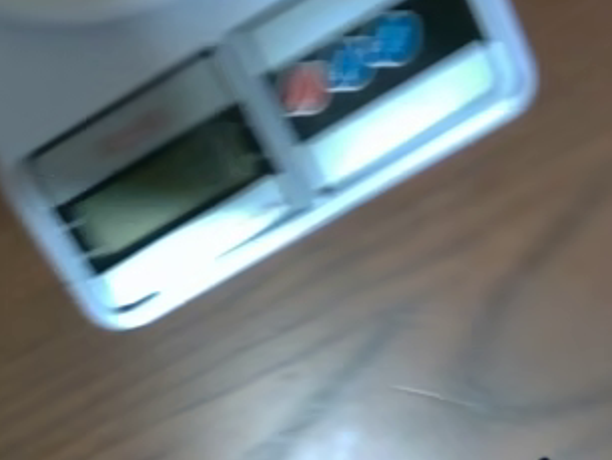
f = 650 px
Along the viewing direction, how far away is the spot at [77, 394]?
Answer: 212 mm.
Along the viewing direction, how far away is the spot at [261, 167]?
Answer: 199 mm.
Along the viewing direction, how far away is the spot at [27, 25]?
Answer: 180 mm.
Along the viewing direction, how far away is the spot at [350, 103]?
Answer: 202 mm.
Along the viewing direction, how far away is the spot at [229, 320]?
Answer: 218 mm.
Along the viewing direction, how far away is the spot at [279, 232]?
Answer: 203 mm.
